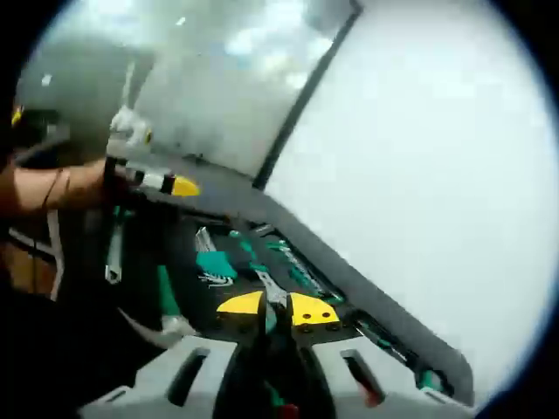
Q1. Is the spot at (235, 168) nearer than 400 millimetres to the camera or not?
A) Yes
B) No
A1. B

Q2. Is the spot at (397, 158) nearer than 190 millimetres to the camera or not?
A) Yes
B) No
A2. B

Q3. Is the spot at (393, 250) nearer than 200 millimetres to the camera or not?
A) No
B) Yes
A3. A

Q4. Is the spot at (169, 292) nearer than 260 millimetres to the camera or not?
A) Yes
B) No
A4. A

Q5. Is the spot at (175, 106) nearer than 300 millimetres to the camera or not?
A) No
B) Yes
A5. A

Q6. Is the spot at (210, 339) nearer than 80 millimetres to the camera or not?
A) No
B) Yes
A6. B

